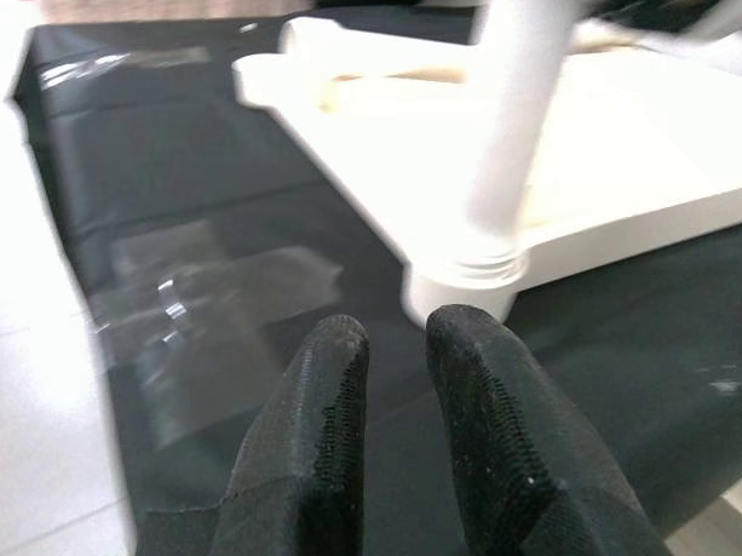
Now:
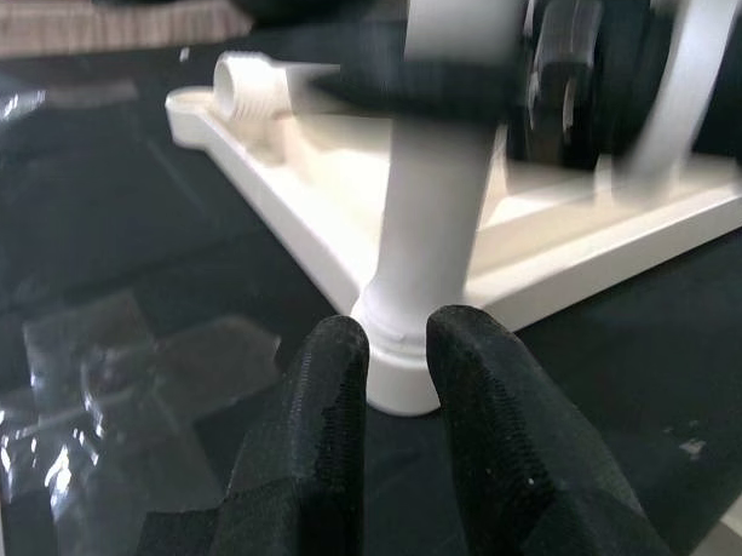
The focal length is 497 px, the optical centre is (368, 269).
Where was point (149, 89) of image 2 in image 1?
[218, 54]
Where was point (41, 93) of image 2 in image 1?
[123, 56]
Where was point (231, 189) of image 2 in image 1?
[295, 143]
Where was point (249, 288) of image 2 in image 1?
[312, 226]
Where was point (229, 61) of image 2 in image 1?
[299, 26]
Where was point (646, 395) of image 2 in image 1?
[684, 339]
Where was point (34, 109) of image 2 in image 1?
[114, 68]
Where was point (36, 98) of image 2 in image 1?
[118, 60]
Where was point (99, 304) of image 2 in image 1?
[179, 229]
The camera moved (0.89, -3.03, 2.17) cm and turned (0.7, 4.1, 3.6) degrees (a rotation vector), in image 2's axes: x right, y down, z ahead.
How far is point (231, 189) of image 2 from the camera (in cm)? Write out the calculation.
Match in image 1: (295, 143)
Lens distortion: small
Corrected for the turn = (295, 143) rotated by (-0.7, -4.1, -3.6) degrees = (251, 154)
Shift in y = 154 - 189 = -35 px
Pixels from centre = 154 - 269 = -115 px
Depth = (focal length * move down - pixels from centre * move ahead) / shift = (497 * (-3.03) - (-115) * 2.17) / (-35) = (-1505.91 - (-249.55)) / (-35) = -1256.36 / (-35) = 35.9 cm
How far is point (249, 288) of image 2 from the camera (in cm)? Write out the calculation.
Match in image 1: (312, 226)
Lens distortion: small
Corrected for the turn = (312, 226) rotated by (-0.7, -4.1, -3.6) degrees = (273, 236)
Shift in y = 236 - 288 = -52 px
Pixels from centre = 236 - 269 = -33 px
Depth = (focal length * move down - pixels from centre * move ahead) / shift = (497 * (-3.03) - (-33) * 2.17) / (-52) = (-1505.91 - (-71.61)) / (-52) = -1434.3 / (-52) = 27.6 cm
